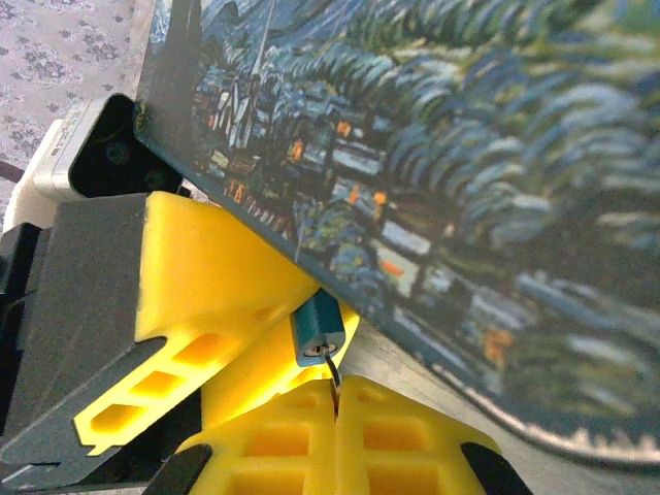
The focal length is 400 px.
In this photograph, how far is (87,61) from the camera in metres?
0.605

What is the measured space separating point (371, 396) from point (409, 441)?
0.47 inches

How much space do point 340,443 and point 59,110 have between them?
69.1cm

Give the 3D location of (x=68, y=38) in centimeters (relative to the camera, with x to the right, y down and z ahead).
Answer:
(-39.0, -30.8, 58.9)

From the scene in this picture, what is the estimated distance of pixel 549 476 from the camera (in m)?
0.093

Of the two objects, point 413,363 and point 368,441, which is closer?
point 368,441

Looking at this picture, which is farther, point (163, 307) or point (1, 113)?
point (1, 113)

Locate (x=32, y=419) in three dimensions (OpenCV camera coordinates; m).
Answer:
(-0.055, 0.031, 0.073)

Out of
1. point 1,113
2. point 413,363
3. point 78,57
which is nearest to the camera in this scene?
point 413,363

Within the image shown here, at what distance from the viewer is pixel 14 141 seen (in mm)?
546

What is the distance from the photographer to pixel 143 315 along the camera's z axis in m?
0.074

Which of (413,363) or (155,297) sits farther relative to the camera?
(413,363)

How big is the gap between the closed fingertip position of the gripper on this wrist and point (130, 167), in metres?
0.102

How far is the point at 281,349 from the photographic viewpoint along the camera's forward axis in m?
0.109

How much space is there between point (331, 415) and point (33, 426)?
2.13 inches

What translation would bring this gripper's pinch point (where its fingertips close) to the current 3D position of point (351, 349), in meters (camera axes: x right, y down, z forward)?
(0.006, 0.002, 0.057)

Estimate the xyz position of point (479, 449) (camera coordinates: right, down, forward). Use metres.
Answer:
(0.023, 0.031, 0.062)

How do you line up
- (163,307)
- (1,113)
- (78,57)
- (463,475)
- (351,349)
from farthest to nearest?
(78,57) > (1,113) > (351,349) > (163,307) > (463,475)

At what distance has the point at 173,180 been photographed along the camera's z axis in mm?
143

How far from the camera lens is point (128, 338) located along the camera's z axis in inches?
2.79

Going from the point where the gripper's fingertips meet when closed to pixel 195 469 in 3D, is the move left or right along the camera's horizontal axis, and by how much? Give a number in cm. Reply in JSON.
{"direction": "left", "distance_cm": 2.1}

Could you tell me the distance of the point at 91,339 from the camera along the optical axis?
0.244 ft

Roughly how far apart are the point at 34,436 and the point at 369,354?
9.7cm

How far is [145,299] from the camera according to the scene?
0.077 meters

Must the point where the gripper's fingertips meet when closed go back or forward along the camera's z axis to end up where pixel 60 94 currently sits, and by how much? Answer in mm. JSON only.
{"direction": "forward", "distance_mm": 488}

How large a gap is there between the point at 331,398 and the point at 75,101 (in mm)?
685

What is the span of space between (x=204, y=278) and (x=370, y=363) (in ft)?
0.256
